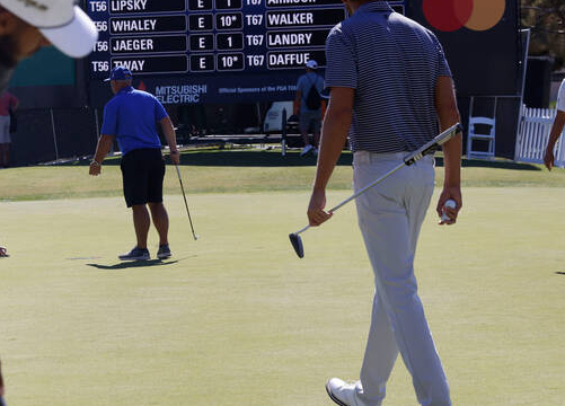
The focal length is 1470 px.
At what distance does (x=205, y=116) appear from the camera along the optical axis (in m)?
45.0

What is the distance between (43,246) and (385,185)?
11435mm

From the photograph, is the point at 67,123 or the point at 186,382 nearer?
the point at 186,382

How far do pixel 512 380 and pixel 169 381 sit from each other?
6.45 ft

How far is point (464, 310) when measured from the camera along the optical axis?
37.0 ft

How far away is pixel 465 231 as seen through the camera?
17775 millimetres

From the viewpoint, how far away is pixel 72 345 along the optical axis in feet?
33.0

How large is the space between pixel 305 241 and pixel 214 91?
16.0m

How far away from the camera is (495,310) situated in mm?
11275

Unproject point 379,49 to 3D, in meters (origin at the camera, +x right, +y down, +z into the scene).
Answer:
(0.46, -0.73, 7.11)

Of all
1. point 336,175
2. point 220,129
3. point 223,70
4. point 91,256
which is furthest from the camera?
point 220,129

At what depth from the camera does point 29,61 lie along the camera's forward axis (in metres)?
36.5

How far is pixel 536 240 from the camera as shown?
54.9 ft

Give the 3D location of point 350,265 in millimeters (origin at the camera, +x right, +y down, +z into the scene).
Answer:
(656, 610, 14409)

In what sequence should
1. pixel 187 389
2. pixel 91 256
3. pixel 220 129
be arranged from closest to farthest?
pixel 187 389
pixel 91 256
pixel 220 129

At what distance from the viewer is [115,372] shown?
892cm

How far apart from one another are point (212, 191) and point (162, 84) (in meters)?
6.43

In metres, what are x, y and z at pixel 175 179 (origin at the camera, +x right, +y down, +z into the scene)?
(-2.05, -0.44, 28.26)

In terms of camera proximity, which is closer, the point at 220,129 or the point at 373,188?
the point at 373,188

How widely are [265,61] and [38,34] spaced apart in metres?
29.1

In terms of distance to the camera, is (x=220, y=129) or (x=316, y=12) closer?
(x=316, y=12)

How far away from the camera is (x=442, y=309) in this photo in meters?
11.3

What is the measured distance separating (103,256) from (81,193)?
10803 millimetres
